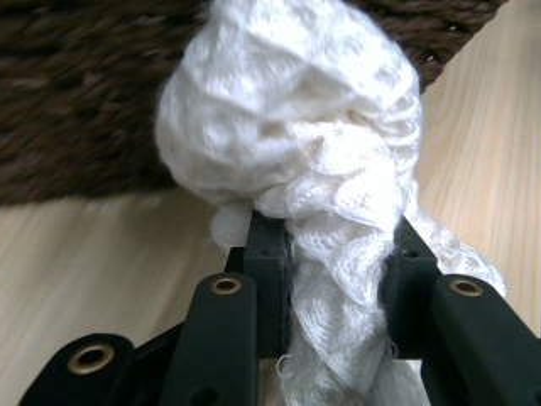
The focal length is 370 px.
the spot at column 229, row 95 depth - 0.067 m
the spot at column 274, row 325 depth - 0.075 m
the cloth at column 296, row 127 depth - 0.072 m
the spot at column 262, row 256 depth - 0.072 m
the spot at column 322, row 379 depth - 0.071 m
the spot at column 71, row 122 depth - 0.110 m
